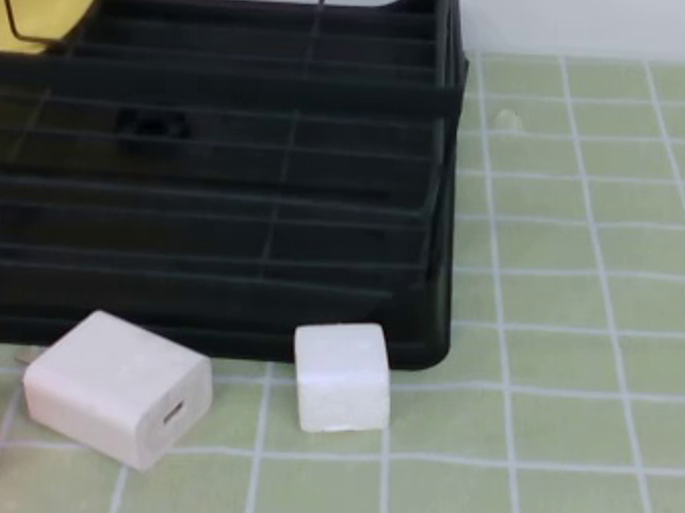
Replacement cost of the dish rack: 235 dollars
[request] Quick check: how far is the spot at (178, 261) from the rack seen at (150, 95)?
[reply] 104 millimeters
[request] How far from the camera would you say the rack seen at (150, 95) is?
[reply] 439 millimeters
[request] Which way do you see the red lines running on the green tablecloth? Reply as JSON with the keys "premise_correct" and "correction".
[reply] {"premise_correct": false, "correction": "The lines on the green tablecloth are white, not red, and they form a grid."}
[request] between the spot at (453, 445) and the spot at (667, 308) which is further from camera
[reply] the spot at (667, 308)
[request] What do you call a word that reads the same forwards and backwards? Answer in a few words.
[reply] A palindrome
[request] How distant is the spot at (453, 445) from the spot at (190, 425)?
[reply] 105 millimeters
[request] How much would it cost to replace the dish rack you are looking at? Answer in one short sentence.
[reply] Replacing the dish rack would cost 235 dollars.
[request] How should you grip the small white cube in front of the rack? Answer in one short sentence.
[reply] Close the gripper gently on two opposite sides of the cube, keeping clear of the rack just behind it.
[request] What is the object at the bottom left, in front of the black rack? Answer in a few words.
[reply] A white charger plug
